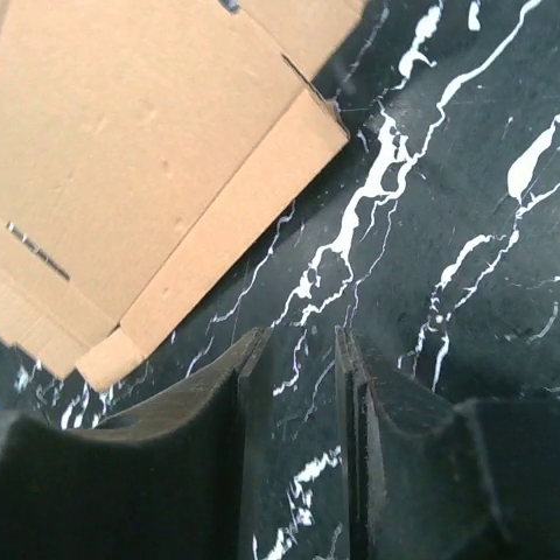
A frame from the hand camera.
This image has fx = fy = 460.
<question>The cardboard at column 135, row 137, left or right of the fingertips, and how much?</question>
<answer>Should be 0.085 m left.</answer>
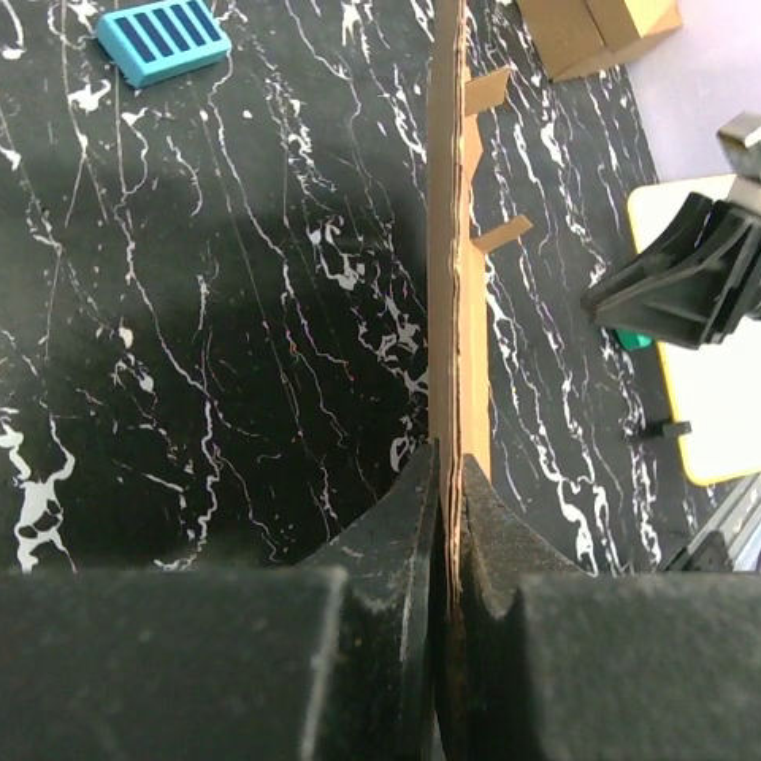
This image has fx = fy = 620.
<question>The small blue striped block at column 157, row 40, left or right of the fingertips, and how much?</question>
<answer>Should be 0.141 m left.</answer>
